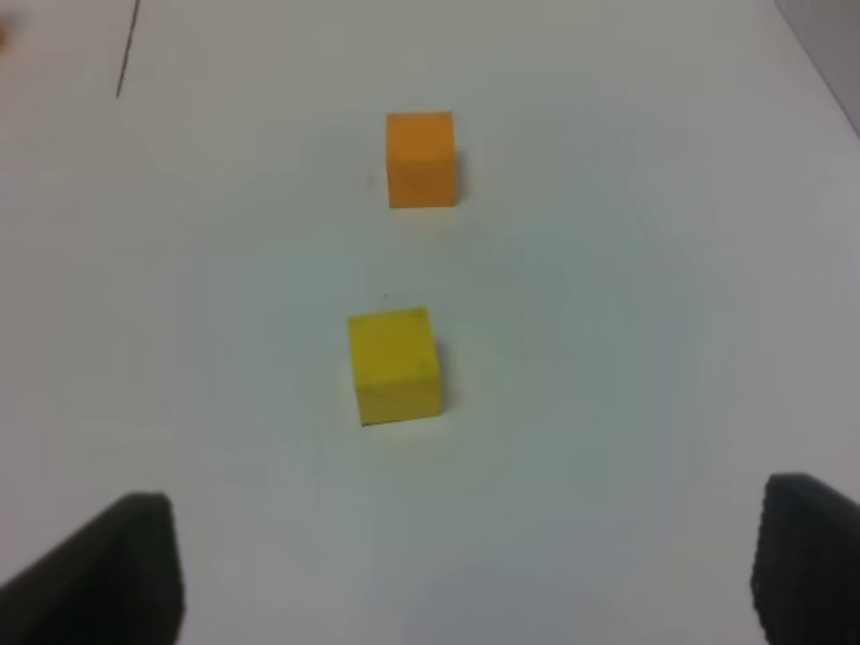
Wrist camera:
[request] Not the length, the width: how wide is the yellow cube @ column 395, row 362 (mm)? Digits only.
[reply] 39
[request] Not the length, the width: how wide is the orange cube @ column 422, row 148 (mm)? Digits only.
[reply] 39
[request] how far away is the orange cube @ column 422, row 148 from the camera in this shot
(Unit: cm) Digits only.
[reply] 47.2
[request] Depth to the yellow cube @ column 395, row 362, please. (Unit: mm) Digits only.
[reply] 383
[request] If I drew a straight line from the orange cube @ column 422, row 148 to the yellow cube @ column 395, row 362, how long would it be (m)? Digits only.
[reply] 0.149
